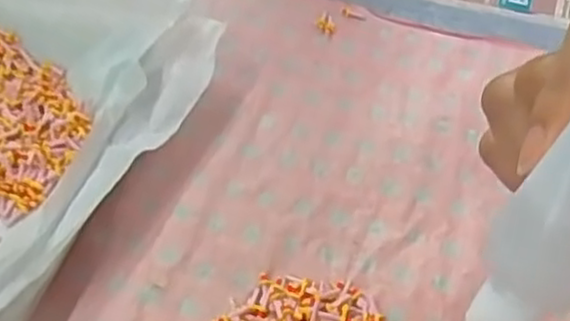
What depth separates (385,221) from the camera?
1.150ft

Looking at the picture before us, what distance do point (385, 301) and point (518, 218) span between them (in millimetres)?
179

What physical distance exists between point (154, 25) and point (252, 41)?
62 millimetres

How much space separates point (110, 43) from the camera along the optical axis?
1.335 ft

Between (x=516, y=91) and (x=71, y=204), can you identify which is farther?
(x=71, y=204)

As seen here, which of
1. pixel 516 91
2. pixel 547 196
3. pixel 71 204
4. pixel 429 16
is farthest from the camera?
pixel 429 16

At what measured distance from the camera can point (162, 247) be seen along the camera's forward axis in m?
0.350

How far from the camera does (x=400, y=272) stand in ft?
1.079

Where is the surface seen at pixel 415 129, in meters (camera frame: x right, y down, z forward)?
(0.070, -0.017, 0.382)

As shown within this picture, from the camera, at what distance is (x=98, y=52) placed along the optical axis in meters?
0.408

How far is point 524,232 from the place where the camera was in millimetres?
151

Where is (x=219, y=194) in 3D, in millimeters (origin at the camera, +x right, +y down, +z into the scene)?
(-32, 17, 367)

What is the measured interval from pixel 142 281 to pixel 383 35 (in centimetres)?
20.4

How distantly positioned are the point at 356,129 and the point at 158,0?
0.124 m

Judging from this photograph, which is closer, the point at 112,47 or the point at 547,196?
the point at 547,196

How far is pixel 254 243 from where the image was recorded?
349mm

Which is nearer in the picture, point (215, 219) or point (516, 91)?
point (516, 91)

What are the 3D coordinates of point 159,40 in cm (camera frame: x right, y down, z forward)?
(-6.4, -6.2, 39.1)

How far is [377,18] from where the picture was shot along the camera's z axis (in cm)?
44.1

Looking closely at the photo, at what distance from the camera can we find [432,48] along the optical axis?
0.422 metres

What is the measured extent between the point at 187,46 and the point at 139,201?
0.086m

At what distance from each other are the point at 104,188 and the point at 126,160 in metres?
0.017

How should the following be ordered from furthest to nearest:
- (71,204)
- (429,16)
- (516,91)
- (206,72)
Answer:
(429,16)
(206,72)
(71,204)
(516,91)
